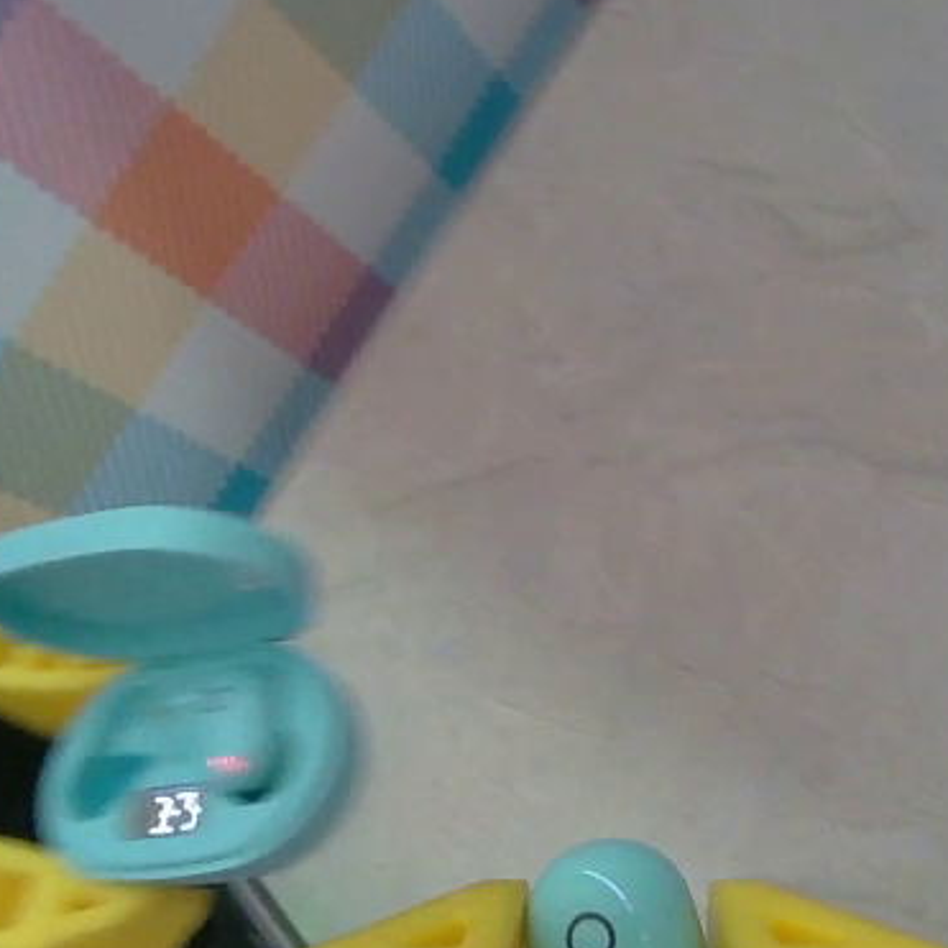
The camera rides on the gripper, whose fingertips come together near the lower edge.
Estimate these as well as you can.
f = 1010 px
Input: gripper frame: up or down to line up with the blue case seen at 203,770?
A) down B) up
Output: A)
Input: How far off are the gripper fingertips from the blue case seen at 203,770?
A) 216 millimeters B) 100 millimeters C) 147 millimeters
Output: B)
